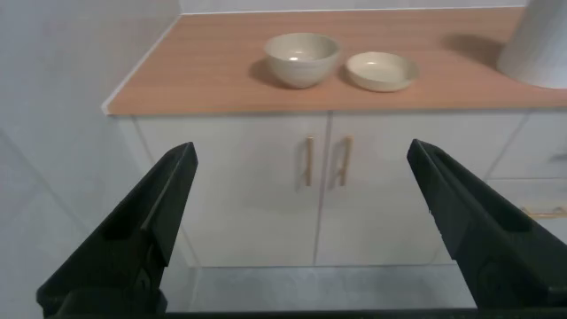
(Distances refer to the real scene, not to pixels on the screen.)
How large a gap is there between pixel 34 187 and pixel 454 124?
2.165ft

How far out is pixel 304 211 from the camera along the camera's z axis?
2.350ft

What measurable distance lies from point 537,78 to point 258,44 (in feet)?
1.94

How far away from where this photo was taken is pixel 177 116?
524 mm

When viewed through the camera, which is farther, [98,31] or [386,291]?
[386,291]

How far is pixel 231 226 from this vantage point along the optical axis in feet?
2.49

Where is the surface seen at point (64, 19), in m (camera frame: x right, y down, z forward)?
(-0.296, -0.195, 0.386)

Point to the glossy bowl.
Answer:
(301, 58)

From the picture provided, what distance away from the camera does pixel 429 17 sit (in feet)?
2.71

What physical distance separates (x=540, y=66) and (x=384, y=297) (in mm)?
814

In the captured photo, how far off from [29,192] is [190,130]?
25.9 centimetres

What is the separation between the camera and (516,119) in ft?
1.74

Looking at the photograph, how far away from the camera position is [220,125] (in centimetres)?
53.8

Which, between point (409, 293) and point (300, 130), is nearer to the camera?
point (300, 130)

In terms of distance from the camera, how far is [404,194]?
67.1 centimetres

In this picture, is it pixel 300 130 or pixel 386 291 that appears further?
pixel 386 291

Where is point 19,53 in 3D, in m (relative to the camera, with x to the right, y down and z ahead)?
(-0.302, -0.127, 0.329)

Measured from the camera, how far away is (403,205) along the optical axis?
2.291 feet

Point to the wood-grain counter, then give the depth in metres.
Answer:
[204,72], 0.610 metres
